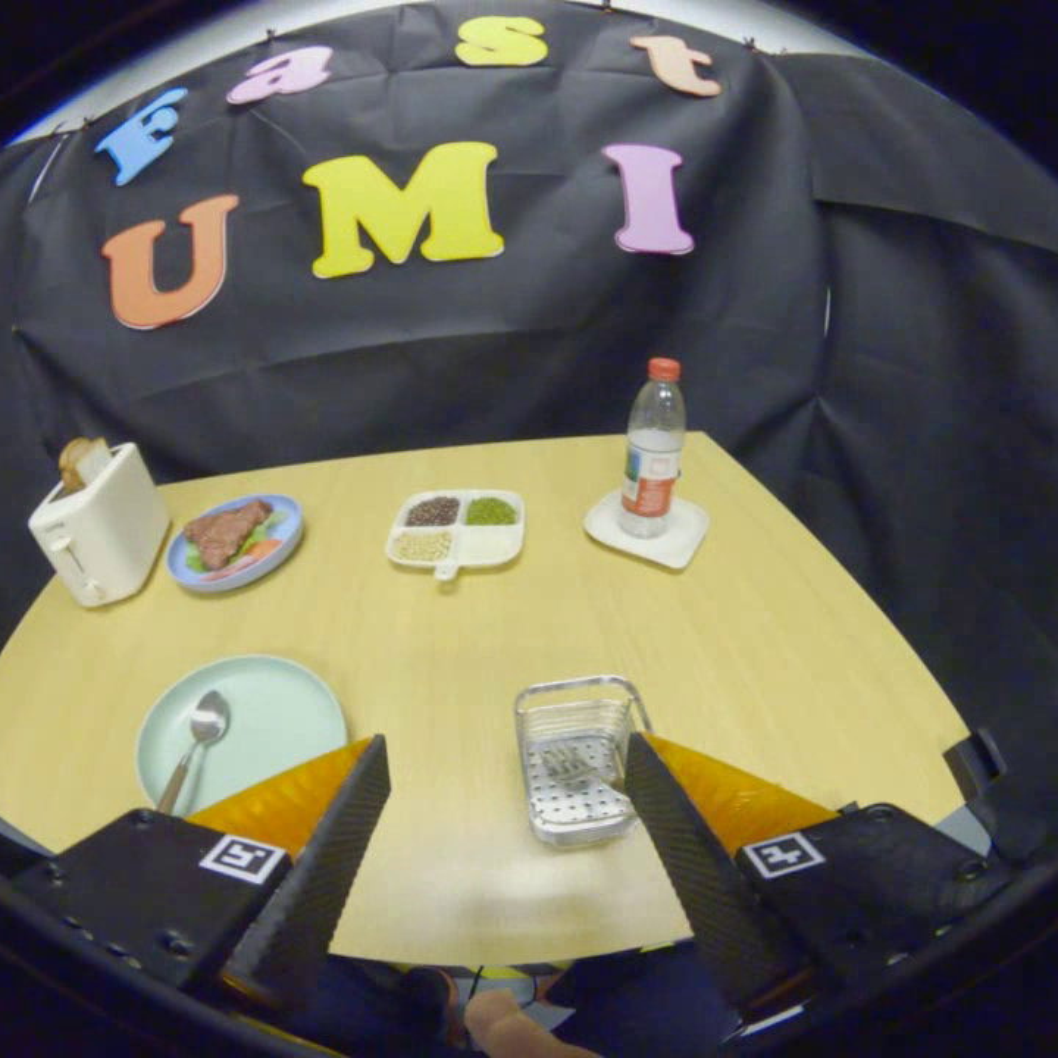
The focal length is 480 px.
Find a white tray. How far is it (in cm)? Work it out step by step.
Pixel: (482, 545)
Edge pixels: (388, 535), (523, 535)
Size in pixels = 523 - 388 = 135 px
True size ~ 16.4 cm
Depth = focal length * true size / size in pixels = 480 * 16.4 / 135 = 58.3 cm
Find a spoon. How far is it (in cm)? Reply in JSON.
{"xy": [215, 710], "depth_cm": 33.5}
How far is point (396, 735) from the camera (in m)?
0.341
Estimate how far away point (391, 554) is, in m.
0.532
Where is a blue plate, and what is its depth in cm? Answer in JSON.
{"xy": [228, 578], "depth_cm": 47.6}
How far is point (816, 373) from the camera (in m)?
0.800
